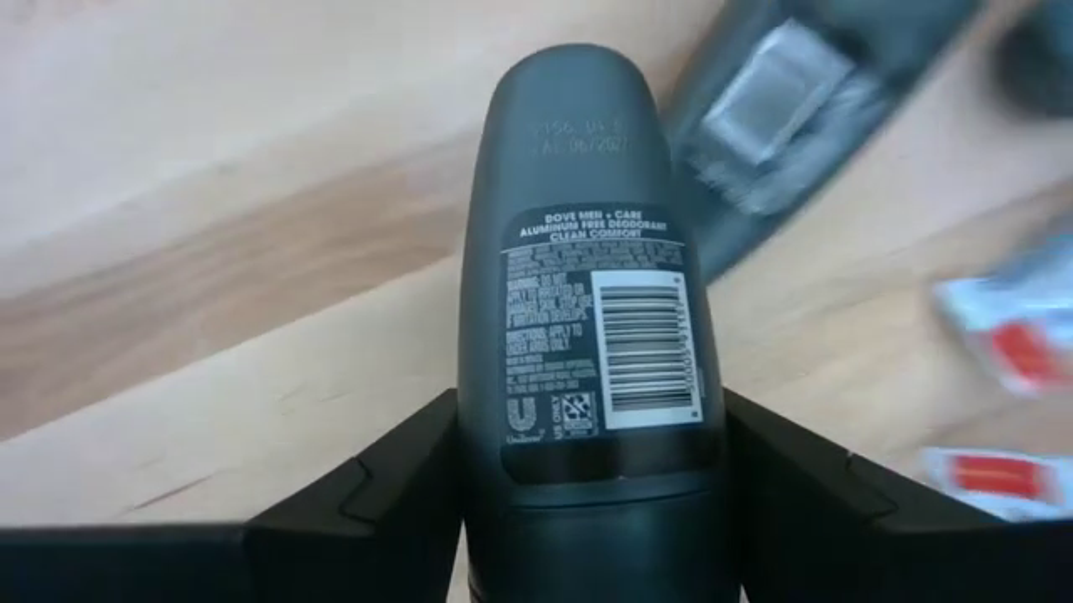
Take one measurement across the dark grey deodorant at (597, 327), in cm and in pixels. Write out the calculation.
Actual size ≈ 3.9 cm
Endpoints: (460, 337), (708, 319)
Size in the image = √((708 - 460)² + (337 - 319)²) = 249 px
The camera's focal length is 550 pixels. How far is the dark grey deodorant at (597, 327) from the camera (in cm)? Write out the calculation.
Depth = focal length × actual size / size in the image = 550 × 3.9 / 249 = 8.6 cm
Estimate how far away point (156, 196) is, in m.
0.134
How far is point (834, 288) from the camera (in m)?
0.147
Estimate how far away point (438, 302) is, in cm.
14.1
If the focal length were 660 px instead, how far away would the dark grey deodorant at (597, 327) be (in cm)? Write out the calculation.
Depth = focal length × actual size / size in the image = 660 × 3.9 / 249 = 10.3 cm
